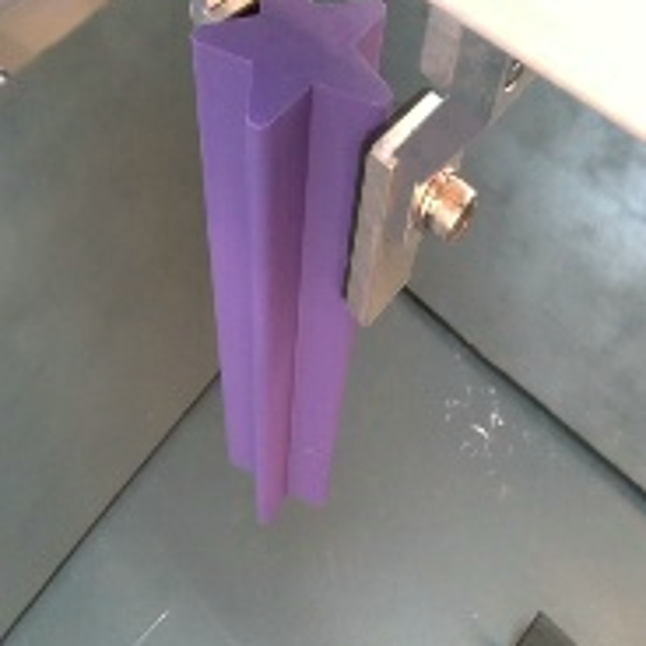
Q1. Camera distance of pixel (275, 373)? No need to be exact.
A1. Pixel (275, 373) lies at roughly 0.18 m from the camera.

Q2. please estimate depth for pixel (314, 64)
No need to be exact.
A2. The z-distance from the camera to pixel (314, 64) is 0.13 m.

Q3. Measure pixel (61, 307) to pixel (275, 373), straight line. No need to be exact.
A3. distance from pixel (61, 307) to pixel (275, 373) is roughly 0.22 m

